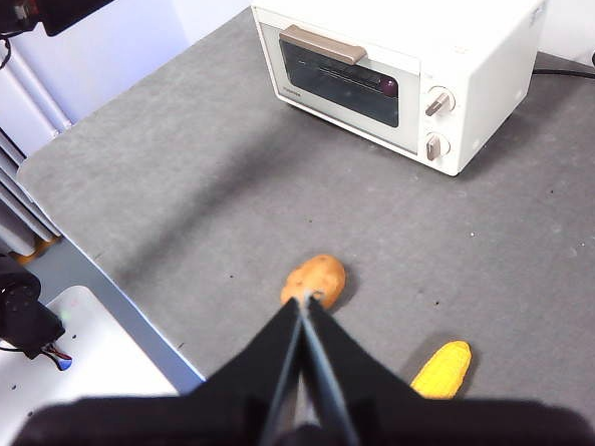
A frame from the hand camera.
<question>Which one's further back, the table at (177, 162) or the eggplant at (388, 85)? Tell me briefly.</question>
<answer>I'd go with the table.</answer>
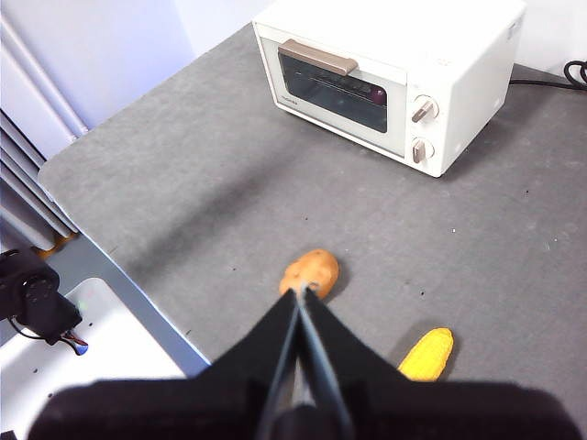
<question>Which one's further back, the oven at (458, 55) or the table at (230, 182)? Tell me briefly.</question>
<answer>I'd go with the table.</answer>
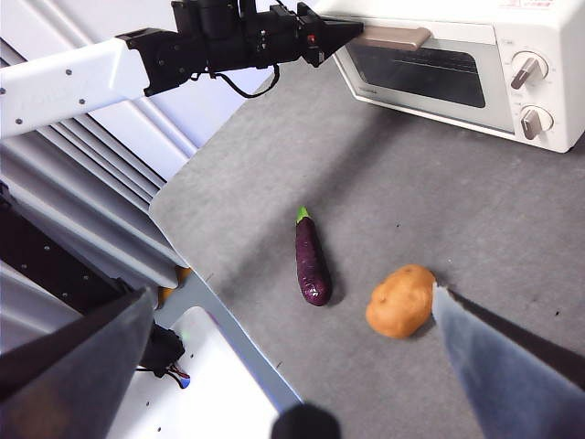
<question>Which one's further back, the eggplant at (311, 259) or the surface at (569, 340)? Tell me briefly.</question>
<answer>I'd go with the eggplant at (311, 259).</answer>
